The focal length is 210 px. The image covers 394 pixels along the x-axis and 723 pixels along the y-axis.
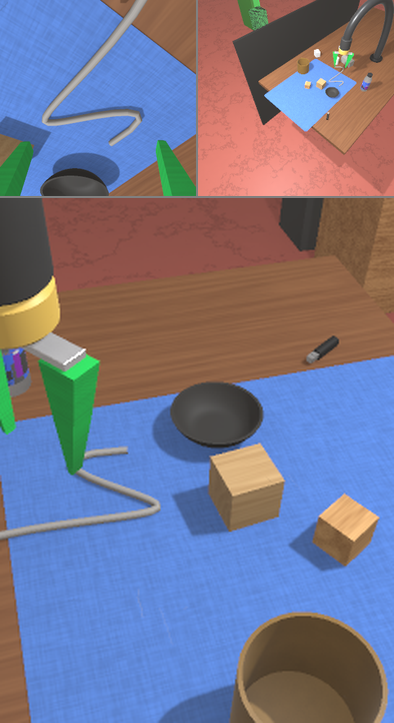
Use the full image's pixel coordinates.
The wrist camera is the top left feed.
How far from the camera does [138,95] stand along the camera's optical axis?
7.78 inches

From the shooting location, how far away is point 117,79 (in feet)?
0.617

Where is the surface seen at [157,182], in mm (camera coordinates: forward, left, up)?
(296, -88, -124)

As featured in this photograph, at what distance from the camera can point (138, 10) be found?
0.476 feet

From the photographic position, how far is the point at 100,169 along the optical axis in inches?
10.93

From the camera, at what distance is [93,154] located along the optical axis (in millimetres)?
258

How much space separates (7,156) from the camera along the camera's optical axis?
22.7 cm

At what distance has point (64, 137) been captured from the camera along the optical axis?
0.240 meters

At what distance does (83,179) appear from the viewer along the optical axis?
0.942ft

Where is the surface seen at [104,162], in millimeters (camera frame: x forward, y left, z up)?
(268, -9, -84)

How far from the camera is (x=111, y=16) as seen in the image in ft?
0.510
